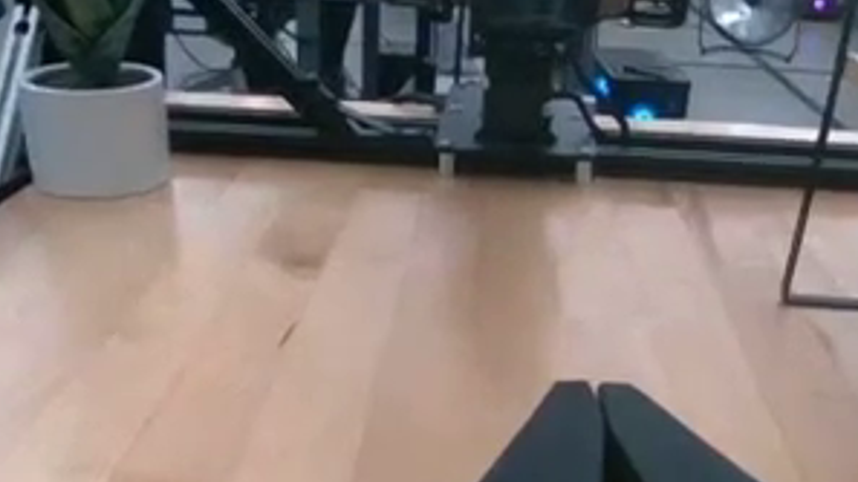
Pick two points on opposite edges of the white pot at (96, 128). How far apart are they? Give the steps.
True span ≈ 7.8 cm
Edges: (93, 88), (93, 197)
Span in pixels = 197 - 88 = 109 px
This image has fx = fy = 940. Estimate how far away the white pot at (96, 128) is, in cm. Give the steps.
Depth = focal length × true span / span in pixels = 940 × 7.8 / 109 = 67.3 cm
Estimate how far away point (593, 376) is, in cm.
49.4
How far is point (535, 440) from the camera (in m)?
0.088
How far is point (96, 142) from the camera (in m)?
0.640
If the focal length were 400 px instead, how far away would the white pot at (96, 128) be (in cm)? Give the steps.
Depth = focal length × true span / span in pixels = 400 × 7.8 / 109 = 28.6 cm
